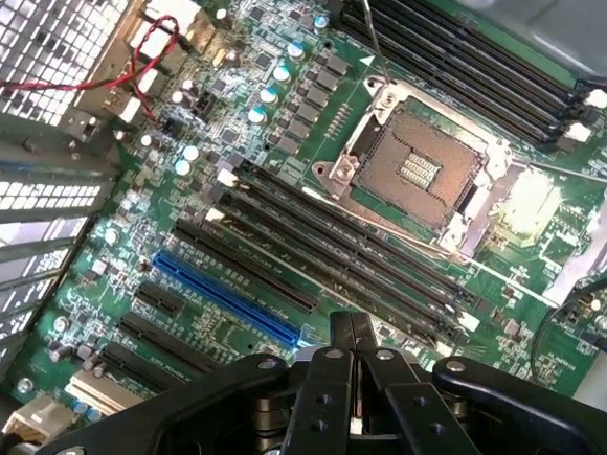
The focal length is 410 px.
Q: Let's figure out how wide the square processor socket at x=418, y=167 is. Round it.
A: I'd estimate 6 cm.
